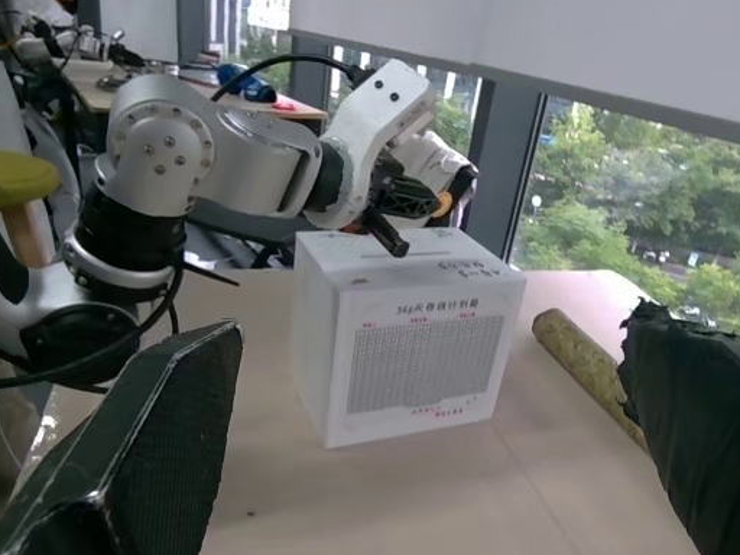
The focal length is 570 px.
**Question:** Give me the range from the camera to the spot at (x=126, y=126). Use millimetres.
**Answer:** It's roughly 288 millimetres from the lens.

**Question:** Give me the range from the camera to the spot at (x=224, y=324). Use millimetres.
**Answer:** It's roughly 94 millimetres from the lens.

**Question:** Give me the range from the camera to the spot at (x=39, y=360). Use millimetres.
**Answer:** It's roughly 321 millimetres from the lens.

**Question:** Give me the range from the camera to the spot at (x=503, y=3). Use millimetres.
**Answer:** It's roughly 874 millimetres from the lens.

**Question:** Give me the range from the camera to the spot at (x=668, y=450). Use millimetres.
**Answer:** It's roughly 85 millimetres from the lens.

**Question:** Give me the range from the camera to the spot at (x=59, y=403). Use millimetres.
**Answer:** It's roughly 468 millimetres from the lens.

